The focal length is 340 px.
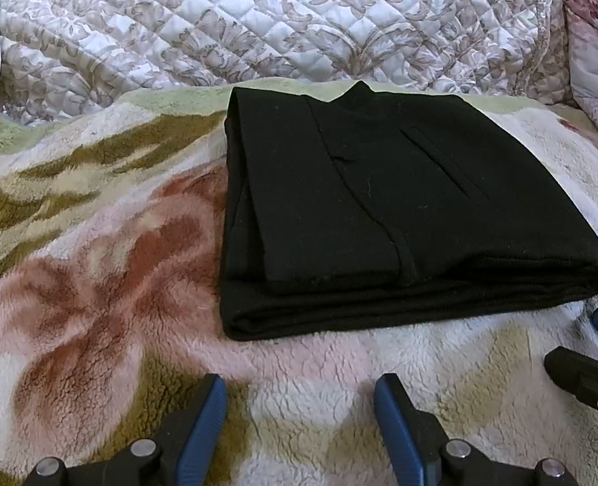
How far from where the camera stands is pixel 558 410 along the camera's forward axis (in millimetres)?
99

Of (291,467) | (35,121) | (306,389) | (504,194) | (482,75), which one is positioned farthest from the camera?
(482,75)

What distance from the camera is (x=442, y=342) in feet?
0.417

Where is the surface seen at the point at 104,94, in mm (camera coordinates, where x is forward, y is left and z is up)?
(342, 234, 191)

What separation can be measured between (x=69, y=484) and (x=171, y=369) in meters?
0.065

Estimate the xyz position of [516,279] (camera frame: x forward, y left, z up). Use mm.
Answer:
(132, -99, -13)

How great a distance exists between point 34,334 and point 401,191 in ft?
0.678

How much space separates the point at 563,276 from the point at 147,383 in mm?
195

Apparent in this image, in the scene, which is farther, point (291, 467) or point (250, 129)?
point (250, 129)

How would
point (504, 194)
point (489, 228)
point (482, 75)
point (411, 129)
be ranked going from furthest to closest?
point (482, 75) → point (411, 129) → point (504, 194) → point (489, 228)

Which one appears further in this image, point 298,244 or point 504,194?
point 504,194

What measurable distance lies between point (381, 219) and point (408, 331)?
0.160ft

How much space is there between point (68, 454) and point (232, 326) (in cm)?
8.9

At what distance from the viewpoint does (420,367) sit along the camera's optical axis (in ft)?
0.390

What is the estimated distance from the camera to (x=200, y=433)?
0.079 metres

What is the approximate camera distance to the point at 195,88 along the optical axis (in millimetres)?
332

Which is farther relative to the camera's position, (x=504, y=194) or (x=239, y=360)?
(x=504, y=194)

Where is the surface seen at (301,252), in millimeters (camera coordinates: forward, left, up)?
(123, -1, -3)

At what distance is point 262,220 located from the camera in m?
0.135

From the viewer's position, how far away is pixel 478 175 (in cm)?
17.9

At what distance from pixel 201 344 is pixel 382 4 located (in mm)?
410

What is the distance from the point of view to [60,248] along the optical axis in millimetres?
177

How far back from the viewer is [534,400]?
10.4cm
